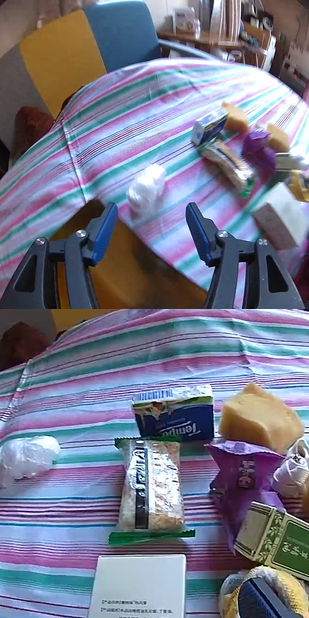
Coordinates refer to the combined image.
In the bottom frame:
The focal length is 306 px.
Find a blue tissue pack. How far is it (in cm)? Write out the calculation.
Location: (173, 413)
Edges: (132, 413), (213, 413)
Size in pixels = 213 − 132 = 81 px
Real size ≈ 7.5 cm
Distance = focal length × real size ÷ size in pixels = 306 × 7.5 ÷ 81 = 28.3 cm
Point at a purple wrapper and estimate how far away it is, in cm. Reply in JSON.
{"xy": [243, 479], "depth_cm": 20.3}
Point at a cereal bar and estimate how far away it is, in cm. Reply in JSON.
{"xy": [151, 489], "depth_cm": 23.4}
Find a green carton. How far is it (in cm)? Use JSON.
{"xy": [294, 544], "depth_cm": 14.6}
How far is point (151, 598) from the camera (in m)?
0.150
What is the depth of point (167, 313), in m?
0.394
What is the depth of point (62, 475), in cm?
31.0
